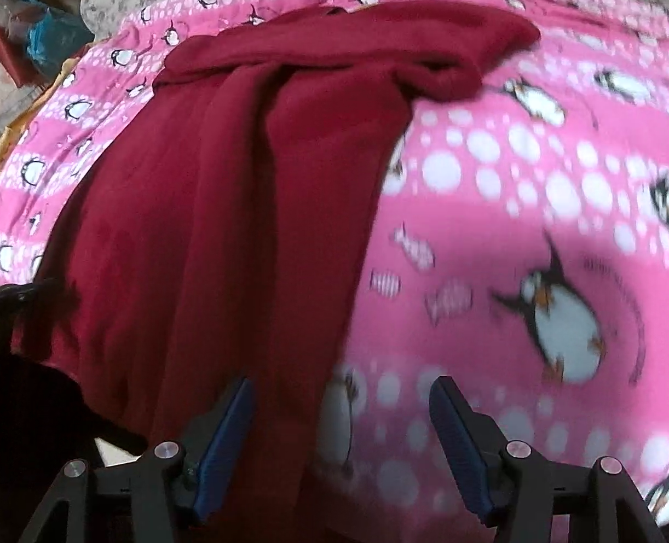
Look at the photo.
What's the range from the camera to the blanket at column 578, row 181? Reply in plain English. It's about 12.8 cm away.
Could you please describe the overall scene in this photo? A dark red piece of cloth lies loosely folded across a bright pink printed sheet with penguins, fish and pale dots. Two dark gripper fingers reach in from the bottom edge, and some other items are partly visible in the top left corner.
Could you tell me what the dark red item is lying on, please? It is lying on a pink sheet with a penguin print.
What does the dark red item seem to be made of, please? Soft fabric, possibly fleece.
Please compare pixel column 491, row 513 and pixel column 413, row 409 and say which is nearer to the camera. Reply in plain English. I'd say pixel column 491, row 513.
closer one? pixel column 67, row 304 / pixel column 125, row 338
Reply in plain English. Pixel column 125, row 338 sits closer.
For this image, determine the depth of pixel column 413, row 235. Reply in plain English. 14.1 cm or so.
